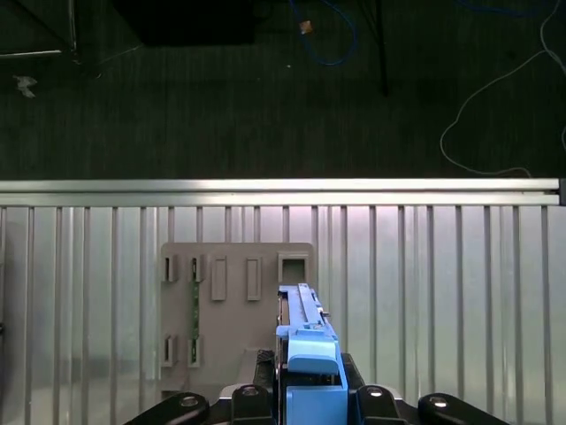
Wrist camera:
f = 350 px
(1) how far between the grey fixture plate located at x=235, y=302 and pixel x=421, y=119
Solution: My estimate is 1124 millimetres.
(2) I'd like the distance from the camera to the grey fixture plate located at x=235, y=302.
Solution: I'd say 468 millimetres.
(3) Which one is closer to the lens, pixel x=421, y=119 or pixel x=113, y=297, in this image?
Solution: The closer one is pixel x=113, y=297.
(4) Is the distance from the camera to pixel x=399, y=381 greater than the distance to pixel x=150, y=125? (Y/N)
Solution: N
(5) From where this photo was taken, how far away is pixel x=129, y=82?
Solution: 1315 millimetres.
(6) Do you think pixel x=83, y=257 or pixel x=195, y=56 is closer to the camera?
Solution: Should be pixel x=83, y=257.
